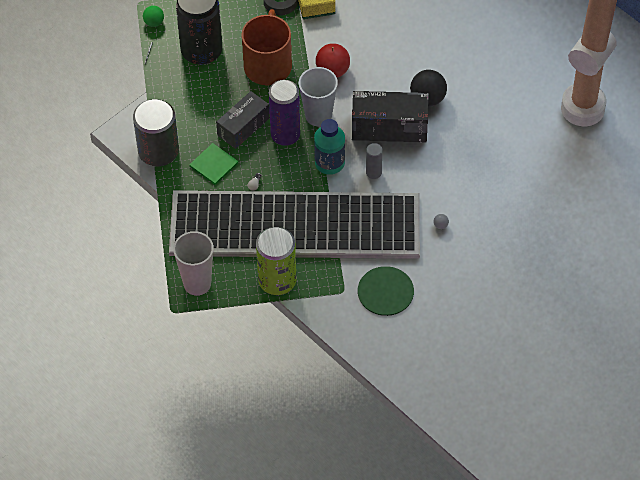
- depth of the can at x=156, y=132 (centimeters): 365
- sensor-to-pixel x=422, y=403 distance (centimeters): 348
- the ball at x=153, y=16 depth (from camera) (centimeters): 388
- the coaster at x=385, y=291 distance from viewpoint (centimeters): 359
